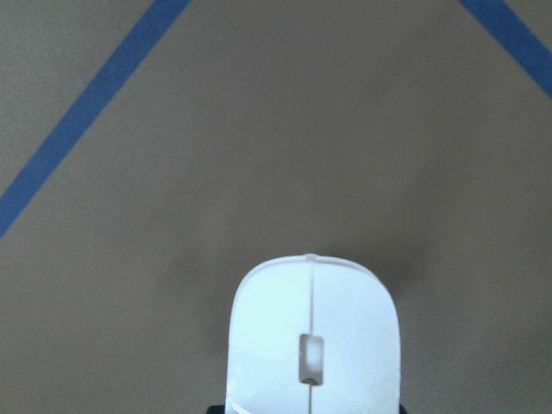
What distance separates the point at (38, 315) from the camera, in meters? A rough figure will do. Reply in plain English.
The z-distance from the camera to the point at (38, 315) is 0.18 m.

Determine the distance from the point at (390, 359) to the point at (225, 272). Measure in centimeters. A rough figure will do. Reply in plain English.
Taking depth into account, the point at (390, 359) and the point at (225, 272) are 8 cm apart.

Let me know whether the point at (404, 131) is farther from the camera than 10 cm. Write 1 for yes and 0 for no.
1

